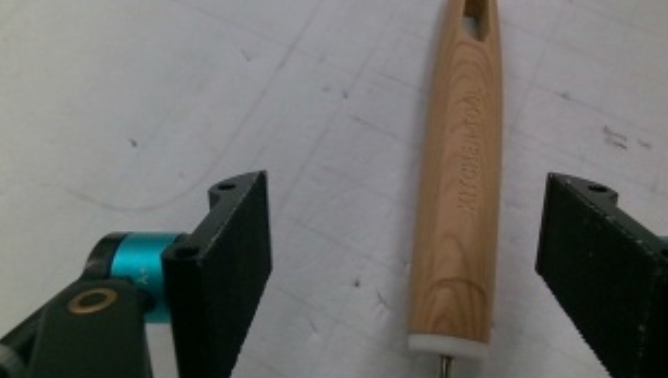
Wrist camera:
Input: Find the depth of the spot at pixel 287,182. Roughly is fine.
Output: It's 15 centimeters away.
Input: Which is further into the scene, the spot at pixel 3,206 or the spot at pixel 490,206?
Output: Farther: the spot at pixel 3,206
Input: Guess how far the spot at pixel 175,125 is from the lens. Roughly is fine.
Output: About 16 centimeters.
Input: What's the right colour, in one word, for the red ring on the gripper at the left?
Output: Turquoise
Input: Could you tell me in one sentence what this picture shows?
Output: A kitchen tool with a wood-look handle lies on a scuffed pale surface between the black jaws of a gripper.
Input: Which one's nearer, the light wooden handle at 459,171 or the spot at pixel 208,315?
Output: The spot at pixel 208,315 is nearer.
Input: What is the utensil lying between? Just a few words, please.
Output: Two black gripper jaws
